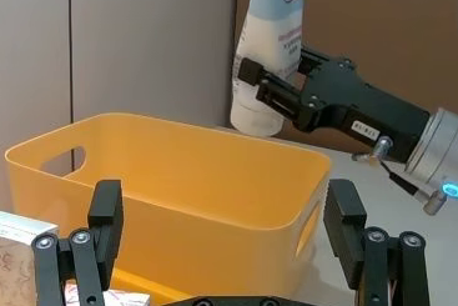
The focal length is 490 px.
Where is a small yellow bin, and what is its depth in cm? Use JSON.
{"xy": [222, 206], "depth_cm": 60.9}
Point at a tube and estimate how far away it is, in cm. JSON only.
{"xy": [268, 41], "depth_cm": 39.1}
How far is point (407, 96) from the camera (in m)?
0.817
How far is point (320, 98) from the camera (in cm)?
37.8
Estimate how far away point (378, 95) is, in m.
0.391
